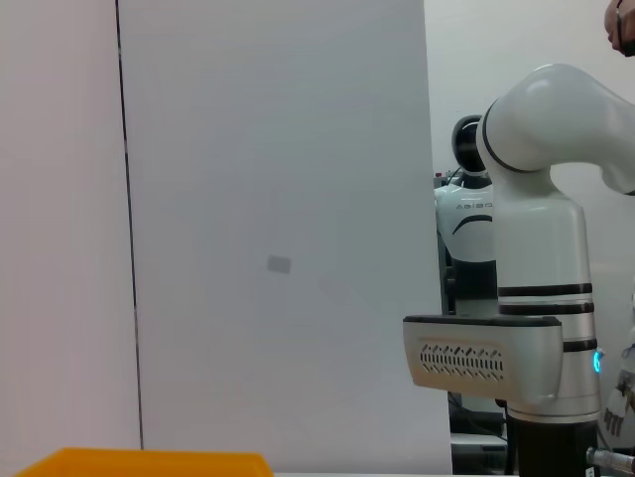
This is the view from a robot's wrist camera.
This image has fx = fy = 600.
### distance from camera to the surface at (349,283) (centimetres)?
Around 75.4 centimetres.

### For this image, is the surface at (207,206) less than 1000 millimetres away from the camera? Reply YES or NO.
YES

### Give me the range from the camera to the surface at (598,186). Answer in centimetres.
246.7 centimetres from the camera.

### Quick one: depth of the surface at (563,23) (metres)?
About 2.374 metres from the camera.

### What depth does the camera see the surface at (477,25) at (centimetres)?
Around 241.2 centimetres.

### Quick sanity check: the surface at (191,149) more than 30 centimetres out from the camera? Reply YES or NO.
YES

